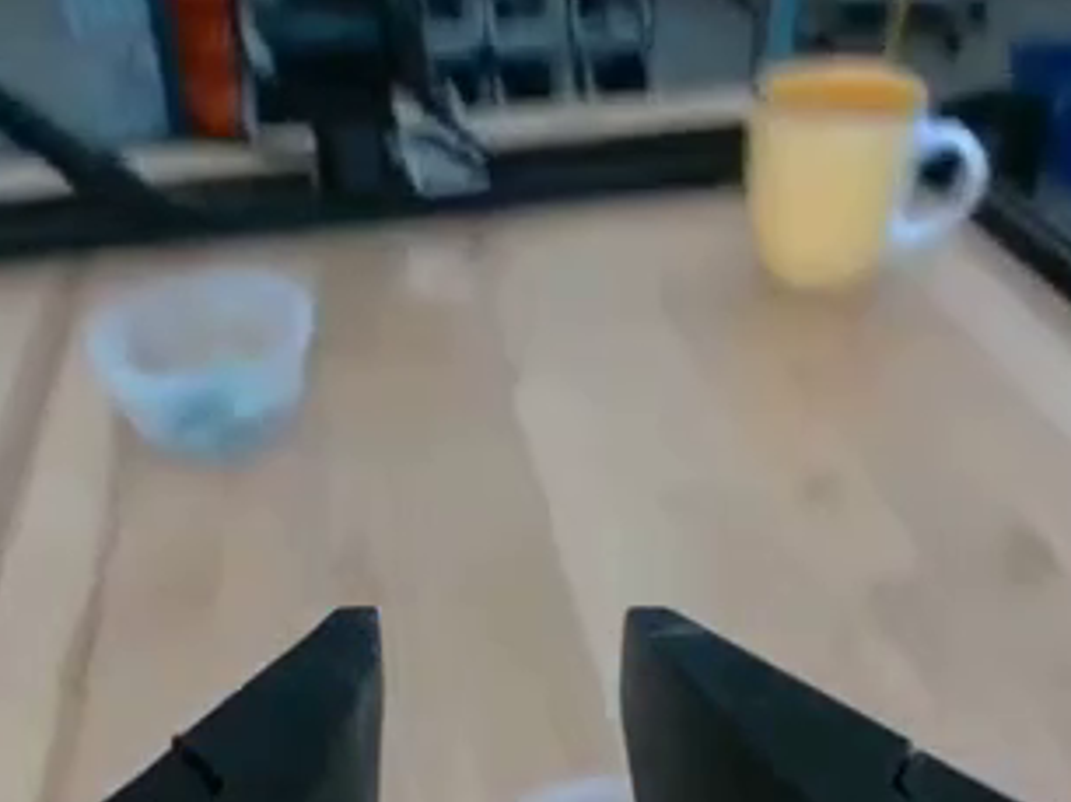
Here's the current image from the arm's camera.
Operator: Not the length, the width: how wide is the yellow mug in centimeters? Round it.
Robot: 12
